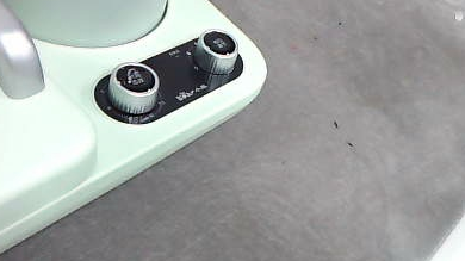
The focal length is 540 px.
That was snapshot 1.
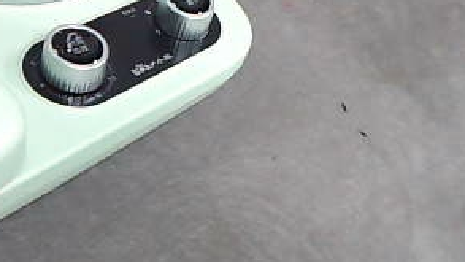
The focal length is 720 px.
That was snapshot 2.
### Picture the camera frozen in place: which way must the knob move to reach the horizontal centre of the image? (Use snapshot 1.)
right

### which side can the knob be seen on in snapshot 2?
left

